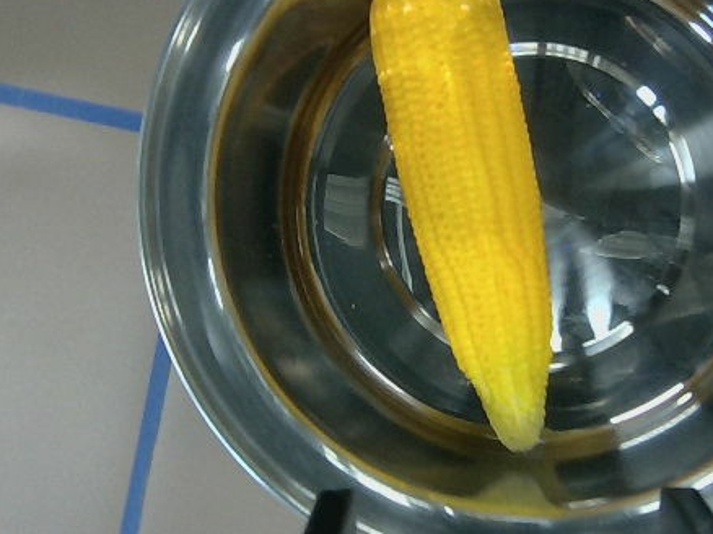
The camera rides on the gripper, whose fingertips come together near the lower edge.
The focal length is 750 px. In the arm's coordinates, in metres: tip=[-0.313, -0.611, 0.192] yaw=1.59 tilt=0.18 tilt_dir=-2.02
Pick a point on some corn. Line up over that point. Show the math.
Corn: pixel (458, 129)
Going straight down, the gripper lands at: (530, 413)
Error right in the image: about -0.023 m
Error up in the image: about 0.098 m
Image right, in the arm's axes = (cos(yaw), sin(yaw)) = (cos(1.59), sin(1.59)) = (-0.019, 1.000)
Image up, in the arm's axes = (-sin(yaw), cos(yaw)) = (-1.000, -0.019)
Move = error right * image right + error up * image up = -0.023 * (-0.019, 1.000) + 0.098 * (-1.000, -0.019) = (-0.098, -0.025) m
Target = tip + move = (-0.313, -0.611) + (-0.098, -0.025) = (-0.411, -0.636) m
Length of the move = sqrt((-0.098)^2 + (-0.025)^2) = 0.101 m
Already lined up (within 0.02 m)? 0.101 >= 0.02, so no
